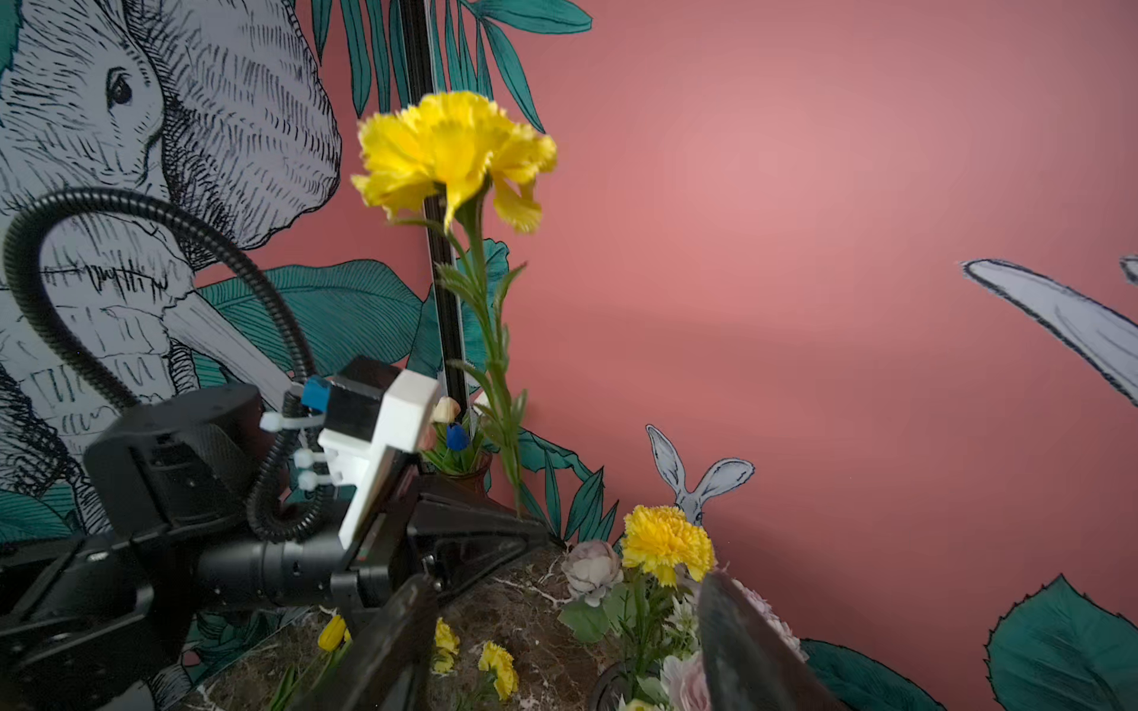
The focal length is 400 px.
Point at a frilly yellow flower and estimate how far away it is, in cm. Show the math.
Location: (452, 141)
Opposite edges: (361, 145), (540, 172)
Size in the image = sqrt((540 - 361)**2 + (172 - 145)**2) = 181 px
Actual size ~ 6.6 cm
Depth = focal length * actual size / size in the image = 400 * 6.6 / 181 = 14.6 cm
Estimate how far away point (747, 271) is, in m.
0.51
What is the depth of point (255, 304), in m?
0.58
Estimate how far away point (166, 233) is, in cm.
49.6
